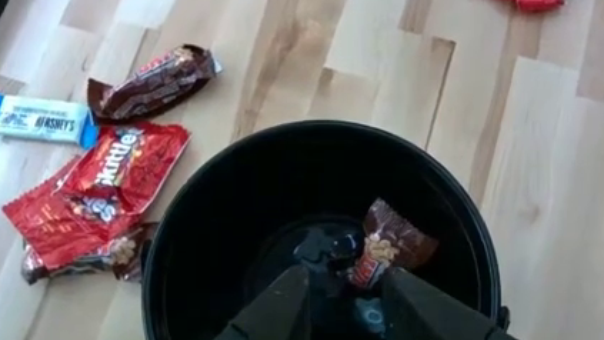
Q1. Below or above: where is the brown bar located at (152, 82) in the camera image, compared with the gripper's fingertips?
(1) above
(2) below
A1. (1)

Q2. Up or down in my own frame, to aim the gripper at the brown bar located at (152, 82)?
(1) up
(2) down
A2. (1)

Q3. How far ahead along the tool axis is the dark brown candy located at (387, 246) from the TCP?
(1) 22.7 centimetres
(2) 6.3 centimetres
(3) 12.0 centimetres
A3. (3)

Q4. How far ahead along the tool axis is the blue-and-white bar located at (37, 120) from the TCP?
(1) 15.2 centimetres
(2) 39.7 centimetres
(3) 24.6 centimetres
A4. (3)

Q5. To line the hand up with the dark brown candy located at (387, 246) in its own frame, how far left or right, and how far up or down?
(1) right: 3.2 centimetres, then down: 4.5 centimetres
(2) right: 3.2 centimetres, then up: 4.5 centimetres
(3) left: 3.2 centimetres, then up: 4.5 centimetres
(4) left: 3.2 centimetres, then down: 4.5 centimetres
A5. (1)

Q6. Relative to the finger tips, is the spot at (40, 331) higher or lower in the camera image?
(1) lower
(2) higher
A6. (1)

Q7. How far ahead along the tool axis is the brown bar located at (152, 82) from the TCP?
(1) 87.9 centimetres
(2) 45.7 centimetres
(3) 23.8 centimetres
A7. (3)

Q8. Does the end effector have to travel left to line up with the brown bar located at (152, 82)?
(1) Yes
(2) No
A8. (1)

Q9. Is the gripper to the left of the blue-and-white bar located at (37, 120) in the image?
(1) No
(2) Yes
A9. (1)

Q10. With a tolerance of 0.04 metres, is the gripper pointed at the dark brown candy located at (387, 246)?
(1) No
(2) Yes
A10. (1)

